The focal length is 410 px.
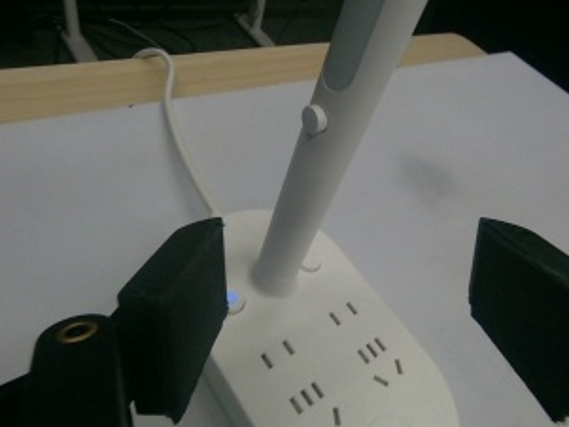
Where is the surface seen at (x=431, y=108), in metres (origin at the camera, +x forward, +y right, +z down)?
(0.448, 0.165, -0.117)

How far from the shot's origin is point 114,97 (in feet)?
1.18

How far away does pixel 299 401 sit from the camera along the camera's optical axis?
18.4 cm

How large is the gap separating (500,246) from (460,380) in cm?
19.5

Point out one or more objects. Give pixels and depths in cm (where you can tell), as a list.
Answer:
- white cord [180,142]
- small button [233,301]
- stem [318,182]: 15.7 cm

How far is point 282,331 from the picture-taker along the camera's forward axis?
20.4 centimetres

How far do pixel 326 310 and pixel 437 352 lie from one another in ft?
0.30

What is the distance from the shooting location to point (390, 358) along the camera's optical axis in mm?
208

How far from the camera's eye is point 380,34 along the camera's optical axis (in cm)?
11.4

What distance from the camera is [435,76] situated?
1.641ft

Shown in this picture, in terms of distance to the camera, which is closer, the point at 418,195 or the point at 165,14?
the point at 418,195

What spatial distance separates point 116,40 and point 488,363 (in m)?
1.75

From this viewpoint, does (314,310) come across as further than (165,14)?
No

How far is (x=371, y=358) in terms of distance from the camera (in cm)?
20.5

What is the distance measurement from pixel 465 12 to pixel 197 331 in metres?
1.57

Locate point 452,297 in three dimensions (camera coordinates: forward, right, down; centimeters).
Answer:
(28.4, 12.0, 6.0)

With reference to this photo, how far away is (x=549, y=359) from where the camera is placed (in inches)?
2.83

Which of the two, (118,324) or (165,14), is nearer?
(118,324)
